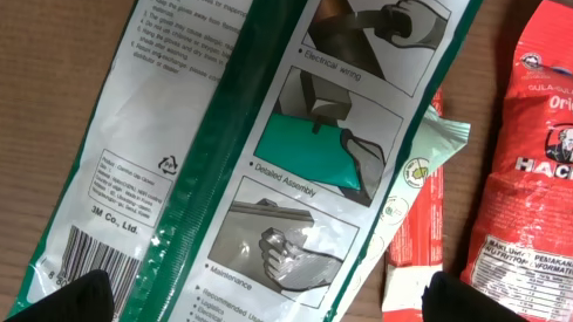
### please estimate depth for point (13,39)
~162 millimeters

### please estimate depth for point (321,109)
~148 millimeters

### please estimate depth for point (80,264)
~163 millimeters

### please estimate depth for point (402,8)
~148 millimeters

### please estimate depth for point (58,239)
~165 millimeters

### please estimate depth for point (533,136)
~170 millimeters

